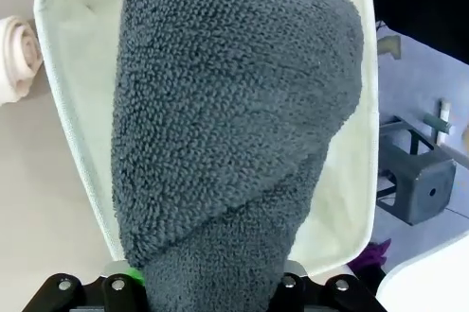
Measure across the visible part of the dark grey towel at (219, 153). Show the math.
Physical size: about 5.8 cm
Edges: (113, 144), (322, 163)
Size in pixels = sqrt((322 - 113)^2 + (163 - 144)^2) = 210 px
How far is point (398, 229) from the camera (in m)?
1.714
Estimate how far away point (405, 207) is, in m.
1.227
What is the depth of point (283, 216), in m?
0.092
